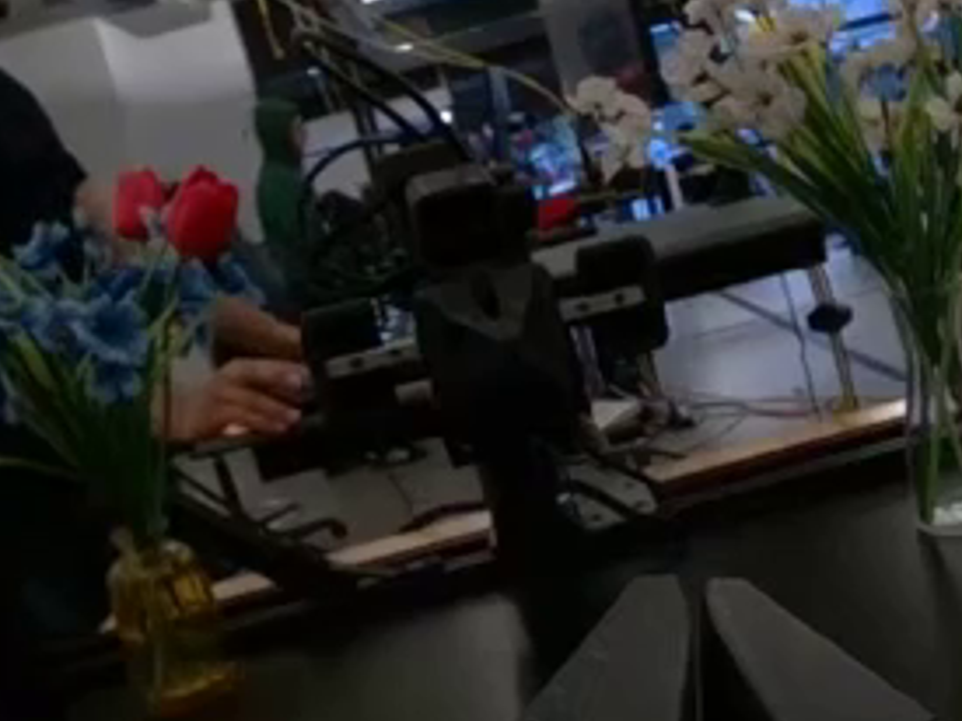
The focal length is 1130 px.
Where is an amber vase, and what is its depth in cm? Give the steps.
Position in the image: (155, 579)
Endpoints: (141, 545), (196, 707)
Size in the image = sqrt((196 - 141)^2 + (707 - 545)^2) = 171 px
Physical size ≈ 10.3 cm
Distance = focal length * physical size / size in the image = 1130 * 10.3 / 171 = 68.1 cm
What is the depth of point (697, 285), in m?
1.23
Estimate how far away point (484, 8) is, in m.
5.62
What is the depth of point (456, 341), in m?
0.58
